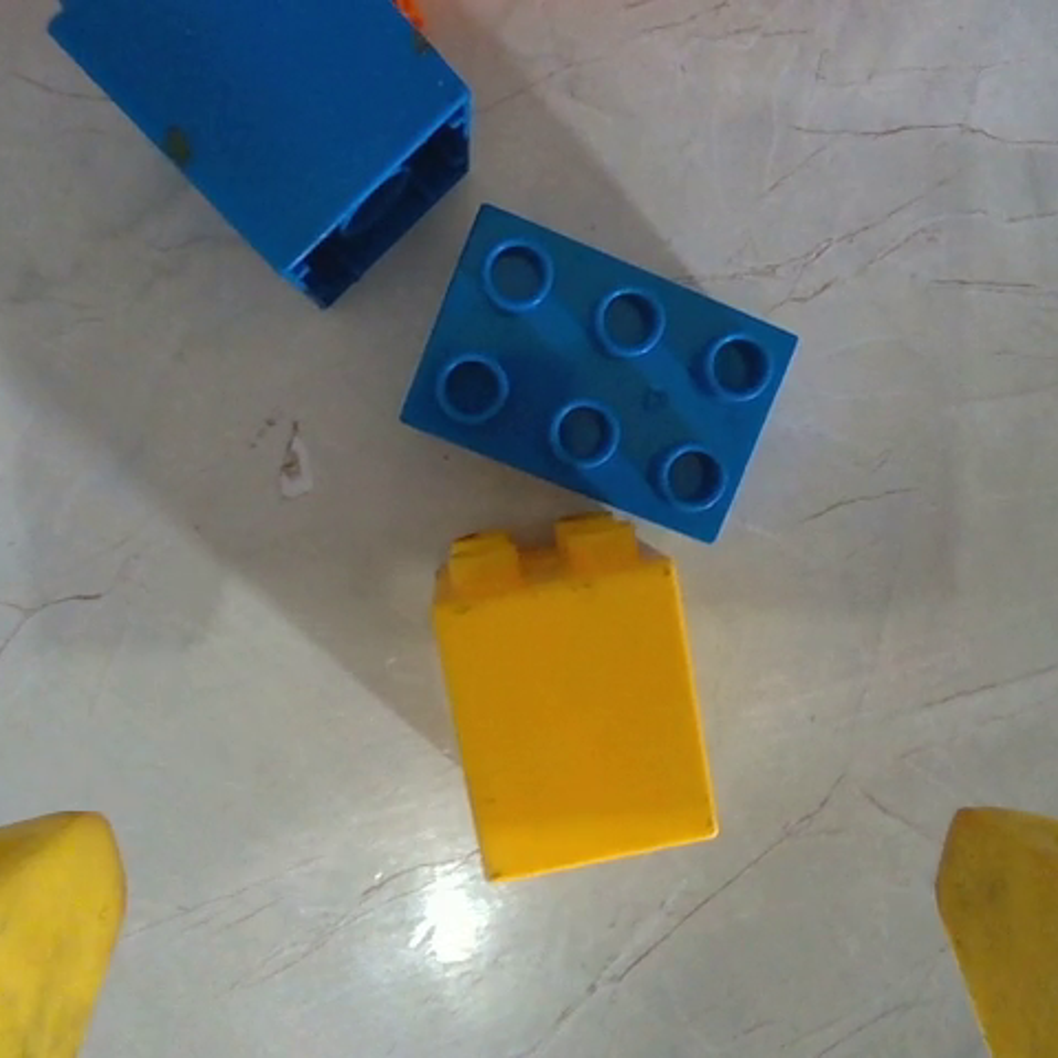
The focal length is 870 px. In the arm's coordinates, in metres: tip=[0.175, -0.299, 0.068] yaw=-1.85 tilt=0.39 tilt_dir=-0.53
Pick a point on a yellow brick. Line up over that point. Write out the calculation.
Yellow brick: at (576, 706)
Spot straight below the gripper: (512, 793)
Error right in the picture ≈ 0.008 m
Error up in the picture ≈ 0.012 m
Picture right, in the arm's axes = (cos(yaw), sin(yaw)) = (cos(-1.85), sin(-1.85)) = (-0.276, -0.961)
Picture up, in the arm's axes = (-sin(yaw), cos(yaw)) = (0.961, -0.276)
Move = error right × picture right + error up × picture up = 0.008 × (-0.276, -0.961) + 0.012 × (0.961, -0.276) = (0.009, -0.011) m
New position = tip + move = (0.175, -0.299) + (0.009, -0.011) = (0.184, -0.310) m
Length of the move = √(0.009² + (-0.011)²) = 0.014 m
Lined up before moving (within 0.02 m)? 0.014 < 0.02, so yes
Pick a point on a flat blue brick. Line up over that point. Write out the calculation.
Flat blue brick: at (600, 402)
Spot straight below the gripper: (512, 793)
Error right in the picture ≈ 0.014 m
Error up in the picture ≈ 0.051 m
Picture right, in the arm's axes = (cos(yaw), sin(yaw)) = (cos(-1.85), sin(-1.85)) = (-0.276, -0.961)
Picture up, in the arm's axes = (-sin(yaw), cos(yaw)) = (0.961, -0.276)
Move = error right × picture right + error up × picture up = 0.014 × (-0.276, -0.961) + 0.051 × (0.961, -0.276) = (0.045, -0.028) m
New position = tip + move = (0.175, -0.299) + (0.045, -0.028) = (0.220, -0.327) m
Length of the move = √(0.045² + (-0.028)²) = 0.053 m
Lined up before moving (within 0.02 m)? 0.053 ≥ 0.02, so no
